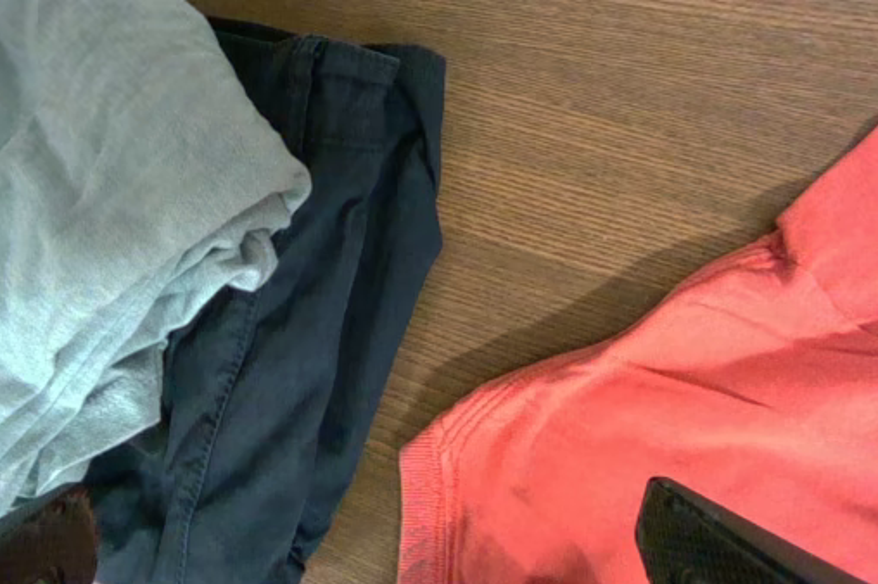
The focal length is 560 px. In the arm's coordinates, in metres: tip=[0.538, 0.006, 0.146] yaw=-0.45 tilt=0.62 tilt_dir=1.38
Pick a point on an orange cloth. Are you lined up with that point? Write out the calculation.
Orange cloth: at (747, 398)
Going straight down, the gripper lands at: (428, 442)
Gap right in the picture ≈ 0.121 m
Gap up in the picture ≈ 0.019 m
Picture right, in the arm's axes = (cos(yaw), sin(yaw)) = (cos(-0.45), sin(-0.45)) = (0.900, -0.435)
Picture up, in the arm's axes = (-sin(yaw), cos(yaw)) = (0.435, 0.900)
Move = gap right × picture right + gap up × picture up = 0.121 × (0.900, -0.435) + 0.019 × (0.435, 0.900) = (0.117, -0.036) m
New position = tip + move = (0.538, 0.006) + (0.117, -0.036) = (0.655, -0.030) m
Length of the move = √(0.117² + (-0.036)²) = 0.122 m
Lined up (within 0.02 m)? 0.122 ≥ 0.02, so no
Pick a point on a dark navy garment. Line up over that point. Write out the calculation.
Dark navy garment: at (222, 486)
Going straight down, the gripper lands at: (428, 442)
Gap right in the picture ≈ -0.074 m
Gap up in the picture ≈ -0.016 m
Picture right, in the arm's axes = (cos(yaw), sin(yaw)) = (cos(-0.45), sin(-0.45)) = (0.900, -0.435)
Picture up, in the arm's axes = (-sin(yaw), cos(yaw)) = (0.435, 0.900)
Move = gap right × picture right + gap up × picture up = -0.074 × (0.900, -0.435) + (-0.016) × (0.435, 0.900) = (-0.074, 0.018) m
New position = tip + move = (0.538, 0.006) + (-0.074, 0.018) = (0.464, 0.024) m
Length of the move = √((-0.074)² + 0.018²) = 0.076 m
Already lined up (within 0.02 m)? 0.076 ≥ 0.02, so no
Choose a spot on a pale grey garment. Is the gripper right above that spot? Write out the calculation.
Pale grey garment: at (64, 182)
Going straight down, the gripper lands at: (428, 442)
Gap right in the picture ≈ -0.111 m
Gap up in the picture ≈ 0.085 m
Picture right, in the arm's axes = (cos(yaw), sin(yaw)) = (cos(-0.45), sin(-0.45)) = (0.900, -0.435)
Picture up, in the arm's axes = (-sin(yaw), cos(yaw)) = (0.435, 0.900)
Move = gap right × picture right + gap up × picture up = -0.111 × (0.900, -0.435) + 0.085 × (0.435, 0.900) = (-0.063, 0.125) m
New position = tip + move = (0.538, 0.006) + (-0.063, 0.125) = (0.475, 0.131) m
Length of the move = √((-0.063)² + 0.125²) = 0.140 m
Lined up (within 0.02 m)? 0.140 ≥ 0.02, so no
